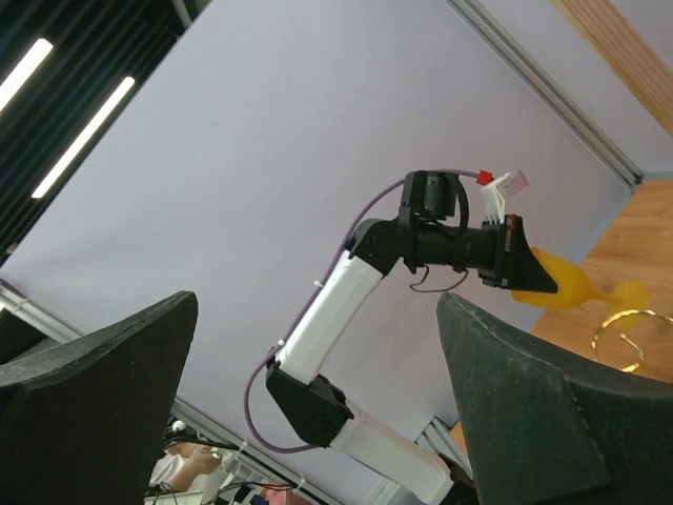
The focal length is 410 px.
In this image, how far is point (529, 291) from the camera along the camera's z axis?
579 mm

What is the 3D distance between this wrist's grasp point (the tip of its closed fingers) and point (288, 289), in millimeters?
718

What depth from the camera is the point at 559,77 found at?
0.86 meters

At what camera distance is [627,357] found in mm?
665

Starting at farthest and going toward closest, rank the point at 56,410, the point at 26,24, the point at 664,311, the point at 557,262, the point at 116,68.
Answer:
the point at 116,68
the point at 26,24
the point at 664,311
the point at 557,262
the point at 56,410

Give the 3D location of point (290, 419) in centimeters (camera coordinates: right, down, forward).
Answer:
(-5.5, 21.8, 52.6)

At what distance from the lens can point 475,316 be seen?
0.12 meters

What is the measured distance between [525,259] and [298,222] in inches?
17.78

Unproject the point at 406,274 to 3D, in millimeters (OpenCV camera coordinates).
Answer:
(159, 53, 897)

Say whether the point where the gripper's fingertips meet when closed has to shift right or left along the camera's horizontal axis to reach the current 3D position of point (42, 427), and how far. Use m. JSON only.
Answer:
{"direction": "left", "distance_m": 0.045}

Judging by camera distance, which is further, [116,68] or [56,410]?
[116,68]

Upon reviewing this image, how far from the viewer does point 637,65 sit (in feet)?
1.71

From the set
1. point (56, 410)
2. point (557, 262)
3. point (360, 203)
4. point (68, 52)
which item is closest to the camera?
point (56, 410)

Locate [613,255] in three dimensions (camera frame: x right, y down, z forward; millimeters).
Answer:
(576, 11, 833)

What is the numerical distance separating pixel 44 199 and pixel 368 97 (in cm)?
313.5

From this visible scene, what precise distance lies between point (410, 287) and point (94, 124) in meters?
2.98

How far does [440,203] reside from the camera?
540 mm

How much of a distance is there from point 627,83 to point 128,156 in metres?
0.82

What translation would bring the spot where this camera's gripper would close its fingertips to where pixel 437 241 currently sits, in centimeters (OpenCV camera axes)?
(14.5, -3.0, 39.4)

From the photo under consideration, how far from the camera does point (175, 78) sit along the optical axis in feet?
2.54

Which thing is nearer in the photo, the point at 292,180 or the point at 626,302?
the point at 626,302

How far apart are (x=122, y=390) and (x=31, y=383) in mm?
31

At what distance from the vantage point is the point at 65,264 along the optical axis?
78.1 centimetres

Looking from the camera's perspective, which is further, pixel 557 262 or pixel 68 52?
pixel 68 52

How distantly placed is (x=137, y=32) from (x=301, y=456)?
2.90 metres

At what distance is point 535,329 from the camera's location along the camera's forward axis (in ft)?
2.87

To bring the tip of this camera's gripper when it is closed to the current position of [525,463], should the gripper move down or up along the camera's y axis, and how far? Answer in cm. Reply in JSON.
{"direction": "down", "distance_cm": 2.5}
